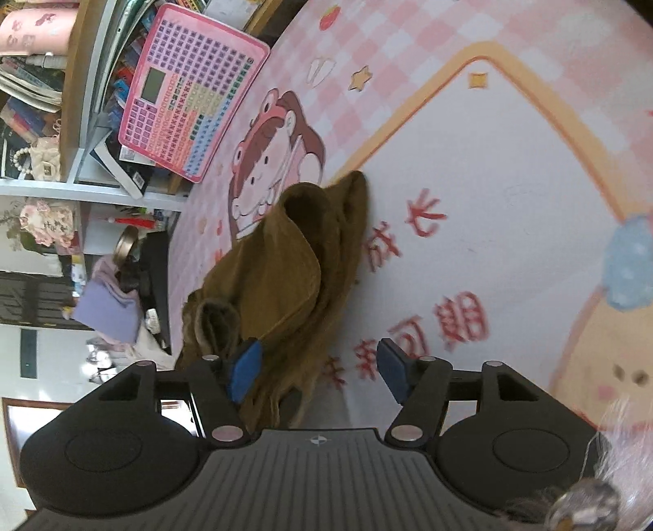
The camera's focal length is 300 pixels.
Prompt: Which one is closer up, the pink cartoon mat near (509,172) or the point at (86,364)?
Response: pink cartoon mat near (509,172)

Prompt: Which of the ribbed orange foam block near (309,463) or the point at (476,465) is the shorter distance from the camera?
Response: no ribbed orange foam block in this image

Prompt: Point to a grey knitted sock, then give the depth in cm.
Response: not in this picture

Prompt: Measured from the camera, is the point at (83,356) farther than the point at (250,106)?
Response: yep

